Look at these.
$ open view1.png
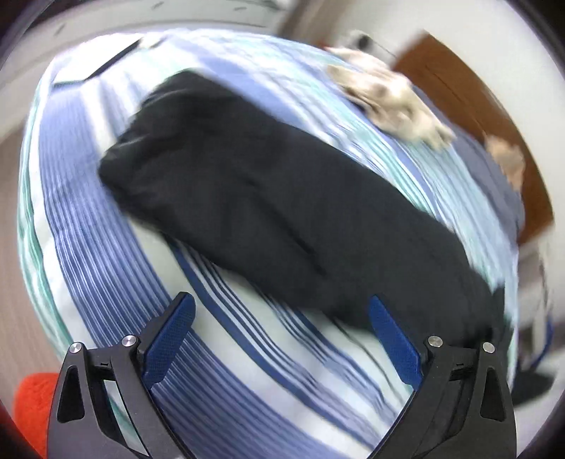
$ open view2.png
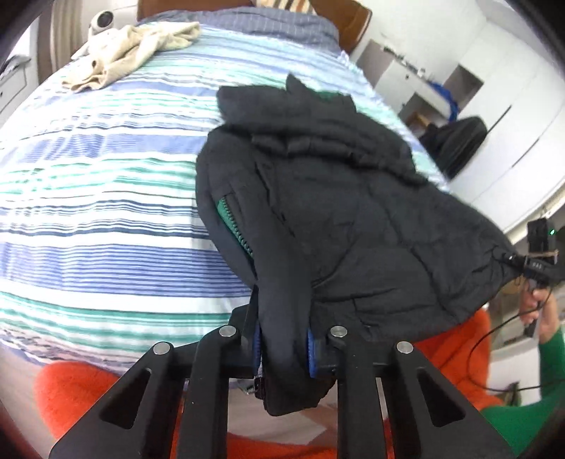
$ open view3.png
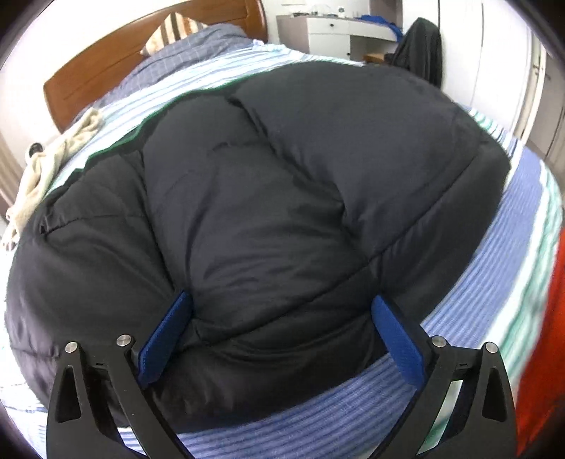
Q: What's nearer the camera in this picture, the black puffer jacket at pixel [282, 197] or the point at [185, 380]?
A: point at [185, 380]
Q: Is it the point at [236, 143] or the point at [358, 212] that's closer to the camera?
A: point at [358, 212]
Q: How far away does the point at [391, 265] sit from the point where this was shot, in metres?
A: 0.098
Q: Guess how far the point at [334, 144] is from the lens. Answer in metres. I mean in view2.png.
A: 0.337
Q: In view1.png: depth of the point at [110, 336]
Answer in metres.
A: 0.083
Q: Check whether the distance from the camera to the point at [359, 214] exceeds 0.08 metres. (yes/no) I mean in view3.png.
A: Yes.
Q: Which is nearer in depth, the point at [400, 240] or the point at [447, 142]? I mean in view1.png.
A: point at [400, 240]
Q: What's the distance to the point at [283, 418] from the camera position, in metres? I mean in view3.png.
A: 0.081
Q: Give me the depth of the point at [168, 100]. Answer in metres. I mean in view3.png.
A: 0.500
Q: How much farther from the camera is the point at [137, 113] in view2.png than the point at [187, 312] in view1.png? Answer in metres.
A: 0.185
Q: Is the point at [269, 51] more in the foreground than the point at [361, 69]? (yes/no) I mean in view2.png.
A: Yes.
